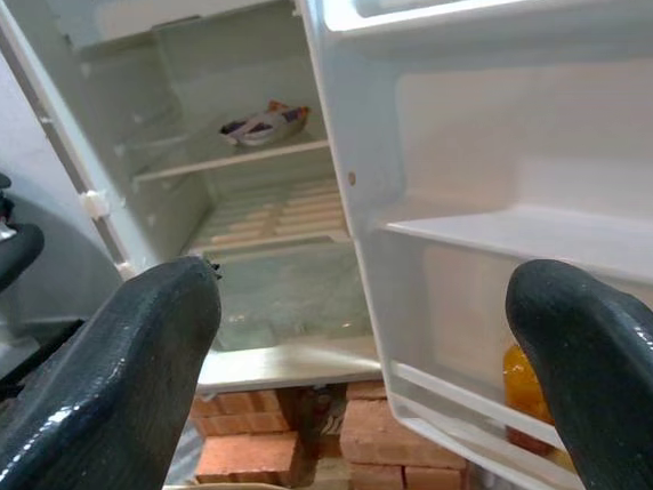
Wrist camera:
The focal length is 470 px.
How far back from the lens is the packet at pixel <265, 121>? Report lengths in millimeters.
799 mm
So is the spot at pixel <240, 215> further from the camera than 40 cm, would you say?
yes
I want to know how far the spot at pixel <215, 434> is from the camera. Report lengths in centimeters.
101.0 cm
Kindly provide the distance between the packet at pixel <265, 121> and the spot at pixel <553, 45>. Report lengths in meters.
0.518 m
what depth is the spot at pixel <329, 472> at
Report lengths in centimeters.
94.9 cm
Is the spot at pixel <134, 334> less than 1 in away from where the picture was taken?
no
